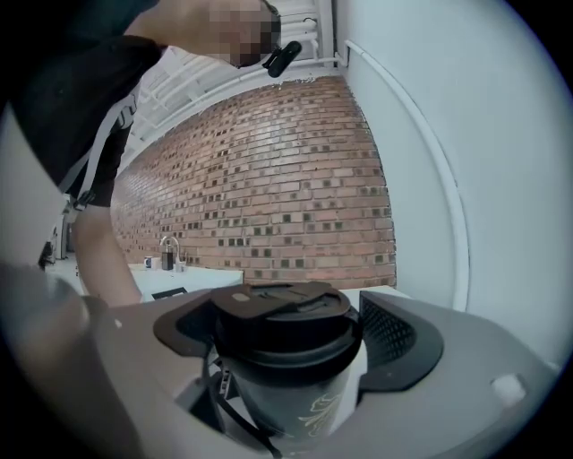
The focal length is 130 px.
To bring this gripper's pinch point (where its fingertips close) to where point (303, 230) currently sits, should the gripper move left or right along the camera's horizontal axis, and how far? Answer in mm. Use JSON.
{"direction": "right", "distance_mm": 82}

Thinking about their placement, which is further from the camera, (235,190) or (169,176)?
(169,176)

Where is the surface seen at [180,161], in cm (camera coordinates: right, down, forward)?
(-102.0, -59.5, 100.4)

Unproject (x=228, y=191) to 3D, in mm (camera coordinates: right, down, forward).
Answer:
(-389, -219, 819)

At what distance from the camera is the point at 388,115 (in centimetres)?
45.8

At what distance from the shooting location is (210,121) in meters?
1.004

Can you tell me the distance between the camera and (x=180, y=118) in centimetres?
115.0

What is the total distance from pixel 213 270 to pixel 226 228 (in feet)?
0.903

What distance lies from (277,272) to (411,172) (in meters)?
0.760

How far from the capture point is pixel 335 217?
2.184 ft

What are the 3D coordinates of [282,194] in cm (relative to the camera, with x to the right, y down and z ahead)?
(-3.7, -17.3, 73.9)

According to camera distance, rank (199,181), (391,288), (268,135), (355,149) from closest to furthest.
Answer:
(391,288) → (355,149) → (268,135) → (199,181)

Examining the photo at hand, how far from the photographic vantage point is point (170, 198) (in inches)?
37.74

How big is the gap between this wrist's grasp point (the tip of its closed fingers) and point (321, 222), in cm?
59.8

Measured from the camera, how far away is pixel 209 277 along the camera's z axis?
2.059ft

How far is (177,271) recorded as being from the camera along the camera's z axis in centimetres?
72.2

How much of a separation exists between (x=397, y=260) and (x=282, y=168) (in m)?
0.796

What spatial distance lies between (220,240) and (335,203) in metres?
0.699

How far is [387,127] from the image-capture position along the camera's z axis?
1.646 feet

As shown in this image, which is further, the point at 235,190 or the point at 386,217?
the point at 235,190

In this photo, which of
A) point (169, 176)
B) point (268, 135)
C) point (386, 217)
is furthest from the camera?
point (169, 176)

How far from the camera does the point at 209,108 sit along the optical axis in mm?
1061

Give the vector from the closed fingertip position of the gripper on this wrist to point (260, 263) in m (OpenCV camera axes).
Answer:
(-0.146, 0.151, 0.605)

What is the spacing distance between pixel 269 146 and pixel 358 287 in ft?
3.161

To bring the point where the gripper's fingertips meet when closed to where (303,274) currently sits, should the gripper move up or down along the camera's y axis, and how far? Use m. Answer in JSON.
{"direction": "down", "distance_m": 0.196}

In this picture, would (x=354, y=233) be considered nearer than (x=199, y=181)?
Yes

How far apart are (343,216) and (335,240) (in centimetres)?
12.9
